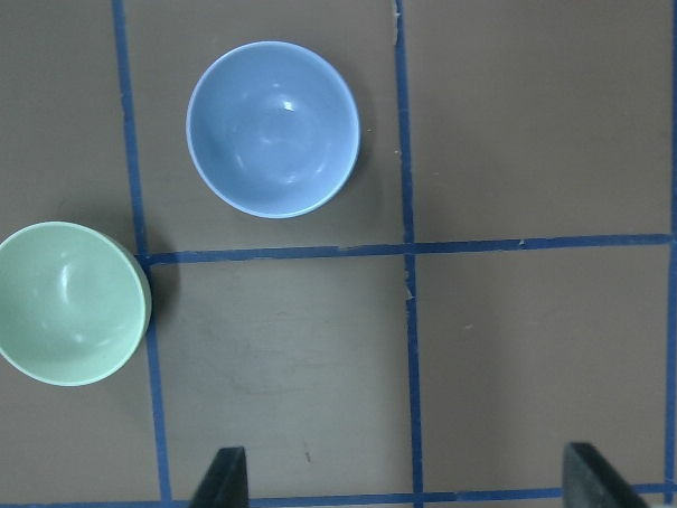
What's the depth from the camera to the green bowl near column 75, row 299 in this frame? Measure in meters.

0.467 metres or so.

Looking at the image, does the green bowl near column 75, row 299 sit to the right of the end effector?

no

